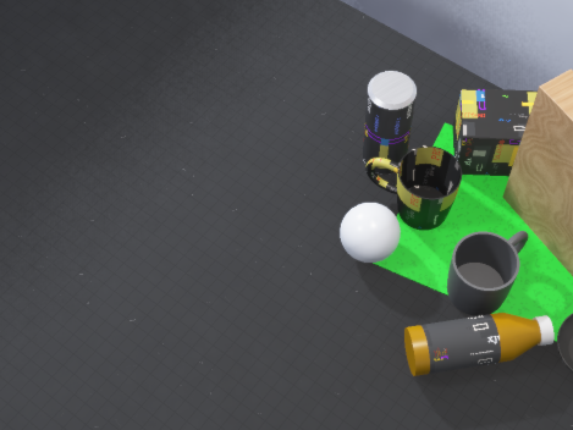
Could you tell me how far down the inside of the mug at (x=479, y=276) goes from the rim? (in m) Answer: 0.061m
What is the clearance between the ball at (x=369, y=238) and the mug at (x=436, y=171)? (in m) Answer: 0.016m
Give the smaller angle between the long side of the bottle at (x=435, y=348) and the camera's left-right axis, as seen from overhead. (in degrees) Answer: 9°
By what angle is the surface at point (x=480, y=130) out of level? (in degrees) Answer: 0°
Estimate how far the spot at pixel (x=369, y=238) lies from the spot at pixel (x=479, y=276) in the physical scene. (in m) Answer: 0.136m
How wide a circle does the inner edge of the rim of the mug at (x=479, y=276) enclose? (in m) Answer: 0.065m
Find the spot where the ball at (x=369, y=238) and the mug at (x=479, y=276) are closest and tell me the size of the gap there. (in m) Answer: 0.061m
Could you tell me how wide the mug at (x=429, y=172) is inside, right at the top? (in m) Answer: 0.067m
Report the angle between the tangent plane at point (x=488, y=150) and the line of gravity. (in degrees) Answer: 0°
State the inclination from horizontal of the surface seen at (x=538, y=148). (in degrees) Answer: 90°
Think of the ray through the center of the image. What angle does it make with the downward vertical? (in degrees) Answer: 31°
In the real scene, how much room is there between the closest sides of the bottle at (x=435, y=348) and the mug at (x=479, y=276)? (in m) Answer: 0.010m
